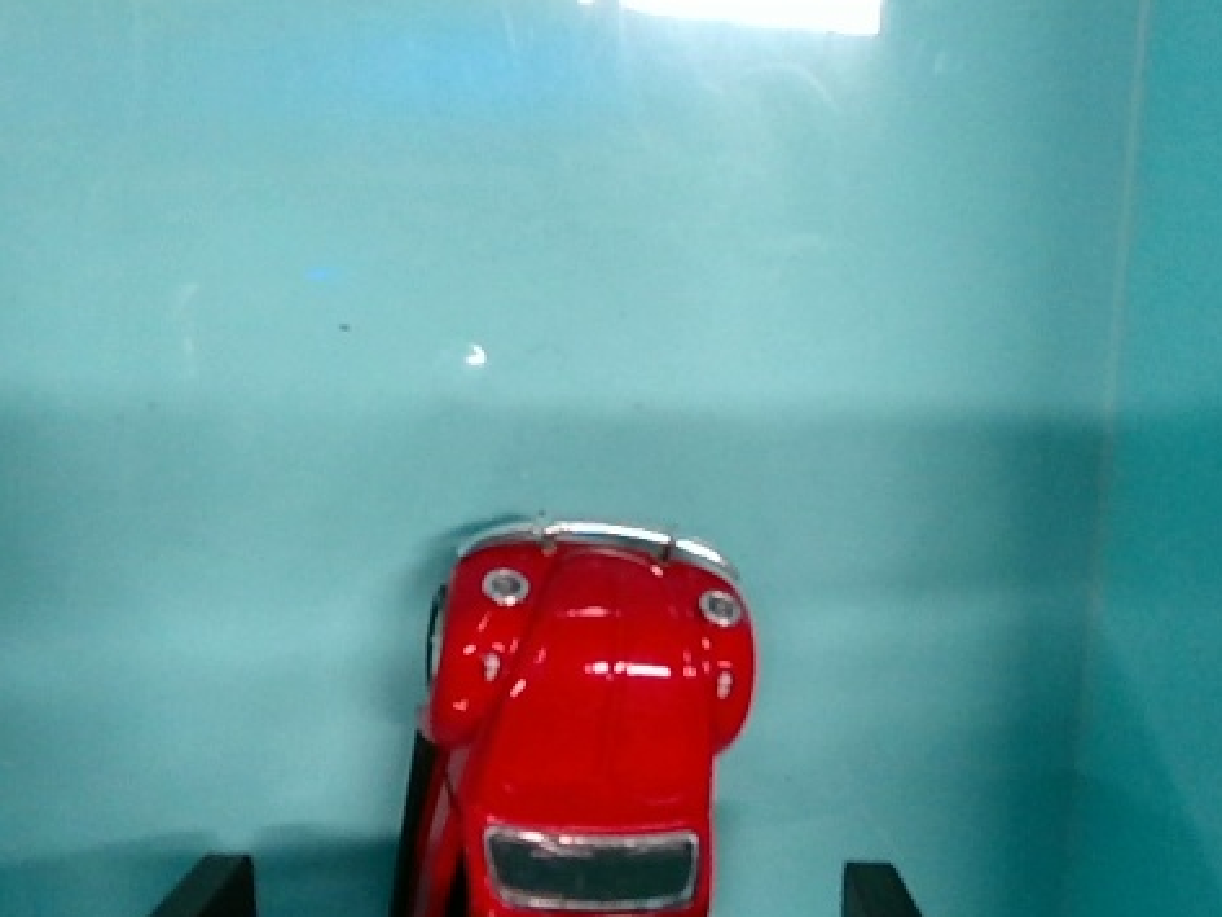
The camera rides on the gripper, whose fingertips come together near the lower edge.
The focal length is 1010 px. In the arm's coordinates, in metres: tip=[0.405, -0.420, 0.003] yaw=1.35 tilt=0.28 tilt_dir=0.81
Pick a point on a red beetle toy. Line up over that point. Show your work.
Red beetle toy: at (578, 827)
Spot straight below the gripper: (556, 884)
Gap right in the image ≈ -0.002 m
Gap up in the image ≈ 0.027 m
Image right, in the arm's axes = (cos(yaw), sin(yaw)) = (cos(1.35), sin(1.35)) = (0.219, 0.976)
Image up, in the arm's axes = (-sin(yaw), cos(yaw)) = (-0.976, 0.219)
Move = gap right × image right + gap up × image up = -0.002 × (0.219, 0.976) + 0.027 × (-0.976, 0.219) = (-0.027, 0.004) m
Goal = tip + move = (0.405, -0.420) + (-0.027, 0.004) = (0.378, -0.416) m
Distance to move = √((-0.027)² + 0.004²) = 0.027 m
Already lined up (within 0.02 m)? 0.027 ≥ 0.02, so no
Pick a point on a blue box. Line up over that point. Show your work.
Blue box: at (99, 283)
Spot straight below the gripper: (556, 884)
Gap right in the image ≈ -0.058 m
Gap up in the image ≈ 0.097 m
Image right, in the arm's axes = (cos(yaw), sin(yaw)) = (cos(1.35), sin(1.35)) = (0.219, 0.976)
Image up, in the arm's axes = (-sin(yaw), cos(yaw)) = (-0.976, 0.219)
Move = gap right × image right + gap up × image up = -0.058 × (0.219, 0.976) + 0.097 × (-0.976, 0.219) = (-0.107, -0.035) m
Goal = tip + move = (0.405, -0.420) + (-0.107, -0.035) = (0.298, -0.455) m
Distance to move = √((-0.107)² + (-0.035)²) = 0.113 m
Already lined up (within 0.02 m)? 0.113 ≥ 0.02, so no
